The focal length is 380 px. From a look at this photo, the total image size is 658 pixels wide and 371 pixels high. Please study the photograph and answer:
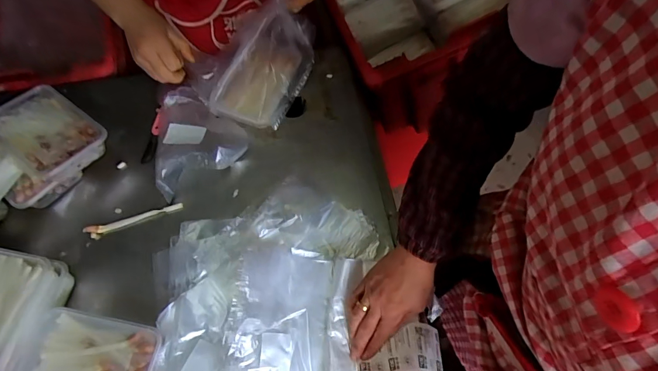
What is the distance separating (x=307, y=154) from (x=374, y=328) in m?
0.300

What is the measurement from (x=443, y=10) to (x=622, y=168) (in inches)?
26.69

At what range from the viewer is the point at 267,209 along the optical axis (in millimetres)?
582

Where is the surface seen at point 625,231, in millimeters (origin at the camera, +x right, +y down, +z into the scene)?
(157, 24, 200)

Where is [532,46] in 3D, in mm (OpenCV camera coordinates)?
(167, -114, 312)

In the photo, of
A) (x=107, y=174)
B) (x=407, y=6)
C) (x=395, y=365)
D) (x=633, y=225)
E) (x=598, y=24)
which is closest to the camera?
(x=633, y=225)

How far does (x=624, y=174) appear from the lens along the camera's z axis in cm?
21.0

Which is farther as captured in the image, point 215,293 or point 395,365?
point 215,293

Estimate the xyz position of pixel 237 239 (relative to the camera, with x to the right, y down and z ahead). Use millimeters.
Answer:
(-139, 82, 576)

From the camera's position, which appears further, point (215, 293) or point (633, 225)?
point (215, 293)

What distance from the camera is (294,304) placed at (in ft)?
1.755

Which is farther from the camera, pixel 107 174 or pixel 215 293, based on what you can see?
pixel 107 174

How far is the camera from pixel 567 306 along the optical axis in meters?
0.274

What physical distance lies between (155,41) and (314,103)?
26.9cm

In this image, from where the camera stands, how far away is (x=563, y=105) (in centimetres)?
25.9

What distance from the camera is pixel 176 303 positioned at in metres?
0.534

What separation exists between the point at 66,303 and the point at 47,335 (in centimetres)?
5.7

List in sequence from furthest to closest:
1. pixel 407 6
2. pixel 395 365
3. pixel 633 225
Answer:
pixel 407 6 → pixel 395 365 → pixel 633 225

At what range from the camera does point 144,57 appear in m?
0.563

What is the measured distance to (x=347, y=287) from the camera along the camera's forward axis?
0.540 metres

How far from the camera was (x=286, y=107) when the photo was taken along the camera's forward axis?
66.1cm

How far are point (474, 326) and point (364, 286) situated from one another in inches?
5.64

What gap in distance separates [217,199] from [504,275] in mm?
436
